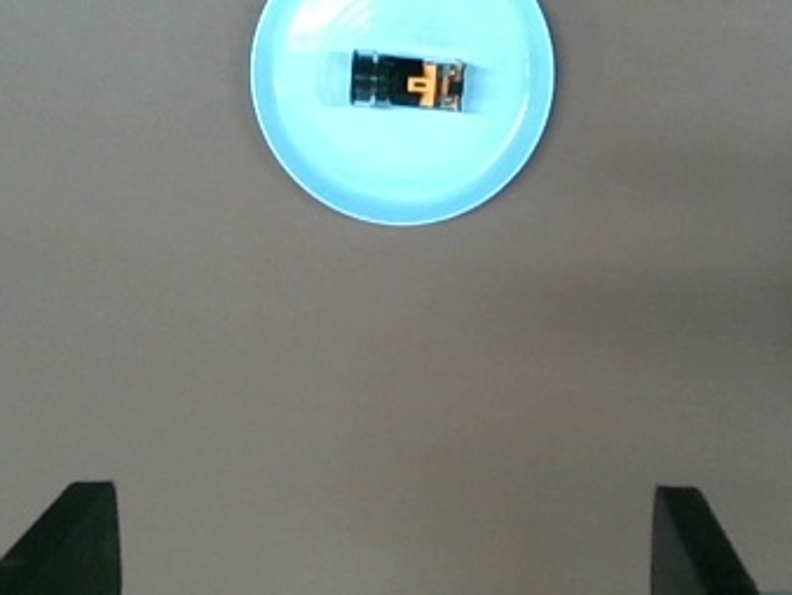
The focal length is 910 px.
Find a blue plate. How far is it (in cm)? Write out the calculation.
Pixel: (497, 122)
Edges: (251, 73), (554, 73)
Size in the image = 554 - 251 = 303 px
Actual size ≈ 18.6 cm
Depth = focal length * actual size / size in the image = 910 * 18.6 / 303 = 55.9 cm
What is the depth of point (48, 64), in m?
0.573
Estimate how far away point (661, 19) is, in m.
0.566
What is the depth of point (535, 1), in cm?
55.1
